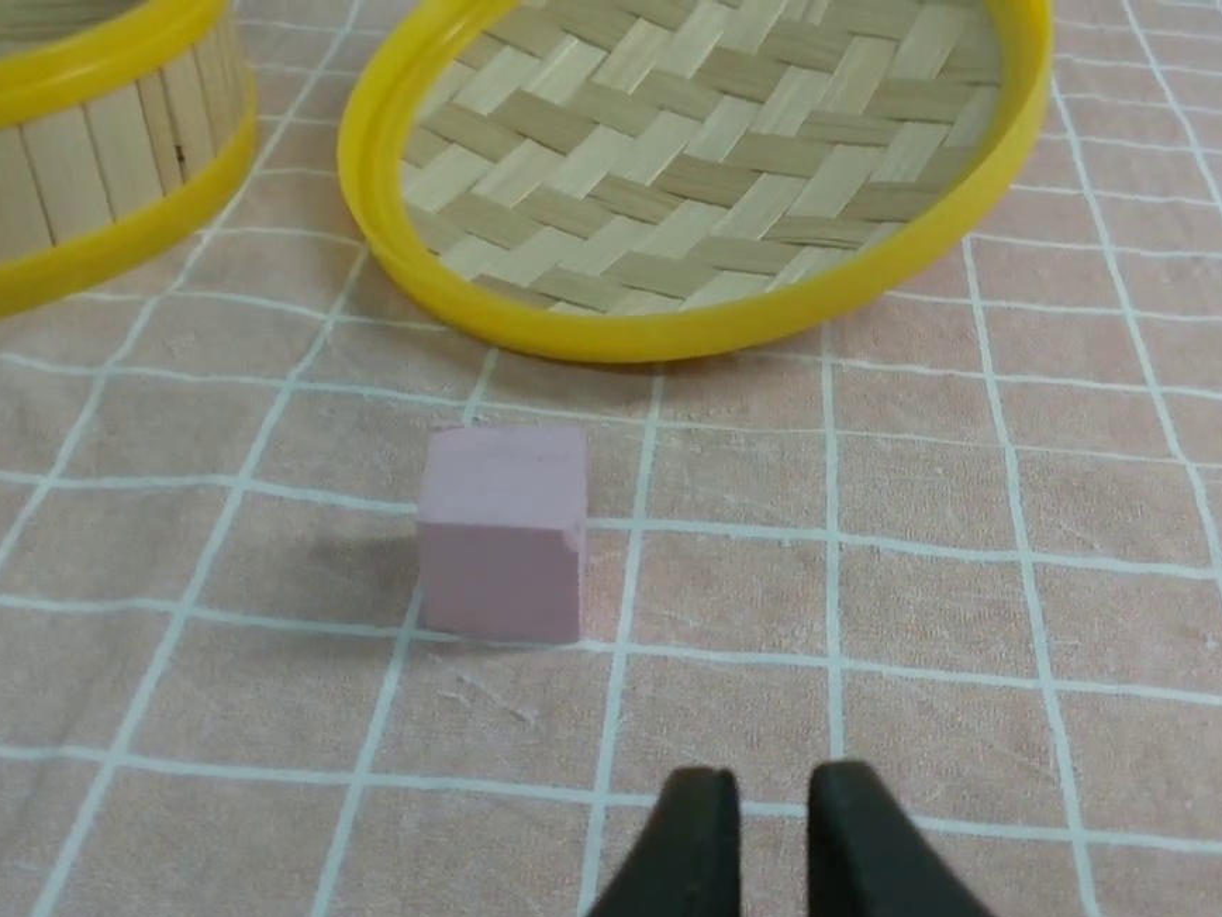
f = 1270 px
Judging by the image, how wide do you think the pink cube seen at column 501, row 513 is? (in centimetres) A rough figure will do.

My estimate is 3 centimeters.

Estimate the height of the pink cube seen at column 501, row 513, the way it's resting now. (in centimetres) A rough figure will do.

It's 3 centimeters tall.

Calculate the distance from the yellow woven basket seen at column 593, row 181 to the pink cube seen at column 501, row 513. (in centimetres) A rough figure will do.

Around 19 centimeters, point to point.

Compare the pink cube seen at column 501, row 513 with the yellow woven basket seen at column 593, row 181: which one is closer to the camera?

The pink cube is closest.

